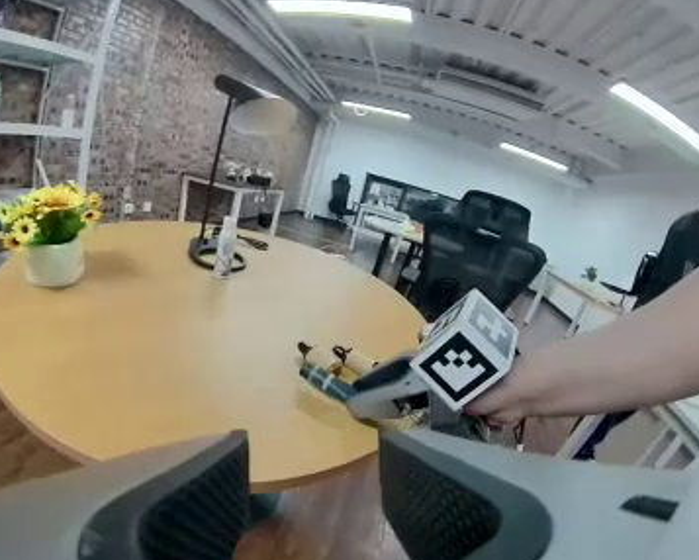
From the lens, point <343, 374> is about 44.7 centimetres away.
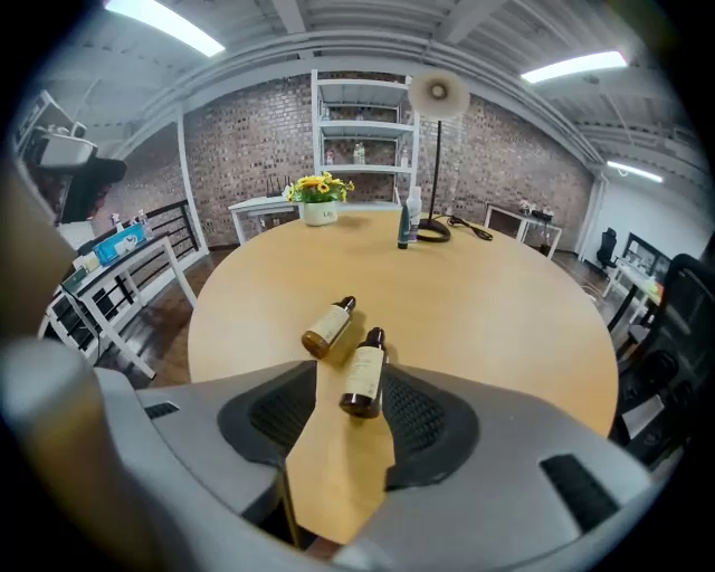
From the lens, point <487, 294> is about 24.2 centimetres away.
